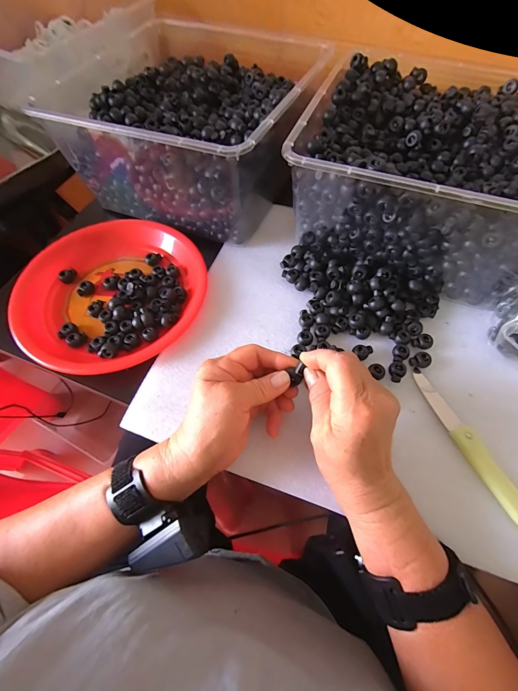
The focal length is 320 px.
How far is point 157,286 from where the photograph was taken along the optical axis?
0.411m

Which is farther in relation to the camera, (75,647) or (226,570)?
(226,570)

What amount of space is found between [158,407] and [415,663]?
0.292 metres

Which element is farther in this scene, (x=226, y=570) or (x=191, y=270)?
(x=191, y=270)

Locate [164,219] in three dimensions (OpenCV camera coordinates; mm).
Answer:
(-138, -182, 467)

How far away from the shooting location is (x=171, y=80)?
17.28 inches

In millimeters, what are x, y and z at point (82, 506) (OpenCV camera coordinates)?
(-149, 136, 269)

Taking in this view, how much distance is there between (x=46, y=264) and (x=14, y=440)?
80.7 centimetres

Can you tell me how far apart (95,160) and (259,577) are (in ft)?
1.785

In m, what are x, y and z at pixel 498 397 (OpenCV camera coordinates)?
(0.250, 0.055, 0.334)

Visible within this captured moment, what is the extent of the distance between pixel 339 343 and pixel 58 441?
40.14 inches

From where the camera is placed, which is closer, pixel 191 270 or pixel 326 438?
pixel 326 438

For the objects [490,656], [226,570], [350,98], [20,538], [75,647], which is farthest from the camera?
[350,98]

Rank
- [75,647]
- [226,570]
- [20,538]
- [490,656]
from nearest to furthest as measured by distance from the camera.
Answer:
[75,647]
[490,656]
[20,538]
[226,570]

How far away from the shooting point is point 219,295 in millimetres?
396

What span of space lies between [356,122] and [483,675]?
53.4 centimetres

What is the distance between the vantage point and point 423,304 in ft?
1.258

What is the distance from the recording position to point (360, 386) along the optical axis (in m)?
0.242

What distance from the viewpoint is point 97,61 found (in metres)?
0.545

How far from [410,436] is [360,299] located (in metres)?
0.158

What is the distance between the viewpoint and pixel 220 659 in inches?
7.95

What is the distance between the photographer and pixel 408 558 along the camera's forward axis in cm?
23.4

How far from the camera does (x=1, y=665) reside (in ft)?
0.555
